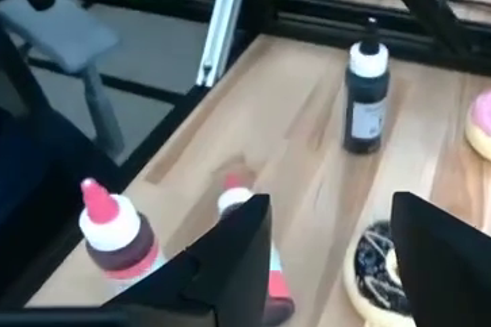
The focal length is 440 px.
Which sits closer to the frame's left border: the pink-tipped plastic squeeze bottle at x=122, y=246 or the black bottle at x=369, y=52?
the pink-tipped plastic squeeze bottle

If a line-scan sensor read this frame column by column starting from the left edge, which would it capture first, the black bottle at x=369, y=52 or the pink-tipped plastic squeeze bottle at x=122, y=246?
the pink-tipped plastic squeeze bottle

